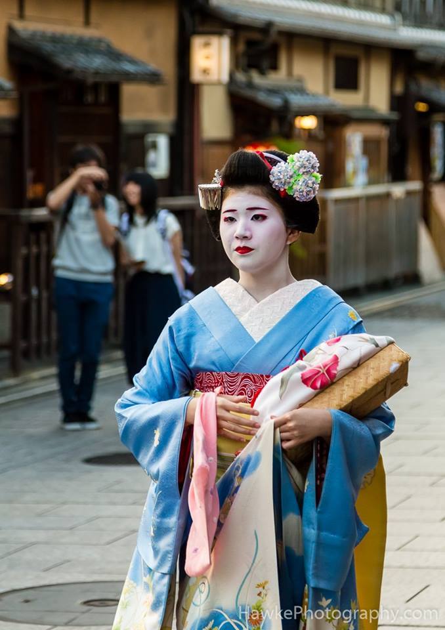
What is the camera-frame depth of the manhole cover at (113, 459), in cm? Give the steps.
Edges: (82, 461), (135, 459)
Physical span parallel to the image plane ≈ 35.0 cm
Span in pixels = √((135 − 82)² + (461 − 459)²) = 53 px
Focal length ≈ 1400 px
Distance from the camera = focal length × physical span / span in pixels = 1400 × 35.0 / 53 = 924.5 cm
